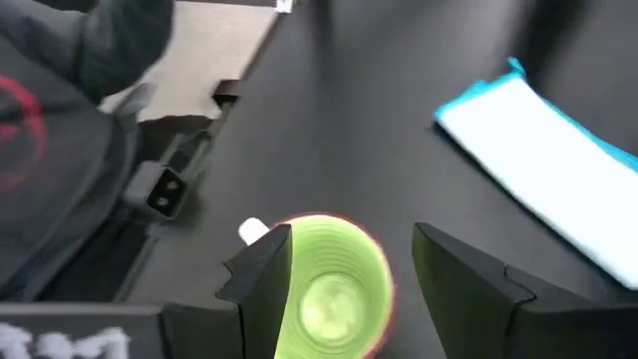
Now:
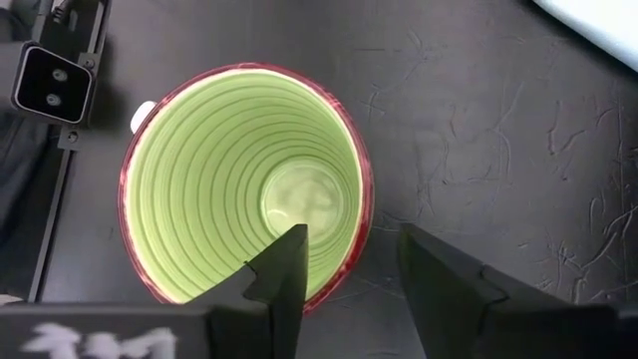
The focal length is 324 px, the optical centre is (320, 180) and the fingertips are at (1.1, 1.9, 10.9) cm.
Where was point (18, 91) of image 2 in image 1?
[149, 194]
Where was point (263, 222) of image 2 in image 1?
[301, 322]
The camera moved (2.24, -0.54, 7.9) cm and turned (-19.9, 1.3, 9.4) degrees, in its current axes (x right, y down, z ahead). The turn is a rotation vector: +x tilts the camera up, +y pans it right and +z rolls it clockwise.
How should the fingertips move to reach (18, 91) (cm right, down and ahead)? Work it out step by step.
In image 1: (149, 194)
Lens distortion: small
With the camera's turn undone = (149, 194) rotated by (19.9, -1.3, -9.4) degrees = (129, 109)
Shift in x = 129 - 18 = 111 px
Pixels from centre = 129 - 320 = -191 px
Depth = (focal length · move right - pixels from centre · move ahead) / shift = (324 · 2.24 - (-191) · 7.9) / 111 = (725.76 - (-1508.9)) / 111 = 2234.66 / 111 = 20.1 cm
Right of the camera ≈ -19.0 cm
Down from the camera ≈ -5.7 cm
Offset = (right, down, depth) - fingertips = (-19.0, -5.7, 20.1) - (1.1, 1.9, 10.9) = (-20.1, -7.6, 9.2) cm
Between the fingers? no
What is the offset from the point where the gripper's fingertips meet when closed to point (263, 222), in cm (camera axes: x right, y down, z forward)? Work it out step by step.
In image 1: (301, 322)
Lens distortion: small
With the camera's turn undone = (301, 322) rotated by (19.9, -1.3, -9.4) degrees = (308, 203)
Shift in x = 308 - 263 = 45 px
Pixels from centre = 308 - 320 = -12 px
Depth = (focal length · move right - pixels from centre · move ahead) / shift = (324 · 2.24 - (-12) · 7.9) / 45 = (725.76 - (-94.8)) / 45 = 820.56 / 45 = 18.2 cm
Right of the camera = (x - centre x) · depth / focal length = (263 - 320) · 18.2 / 324 = -3.2 cm
Down from the camera = (y - centre y) · depth / focal length = (222 - 180) · 18.2 / 324 = 2.4 cm
Offset = (right, down, depth) - fingertips = (-3.2, 2.4, 18.2) - (1.1, 1.9, 10.9) = (-4.3, 0.5, 7.3) cm
Between the fingers? no
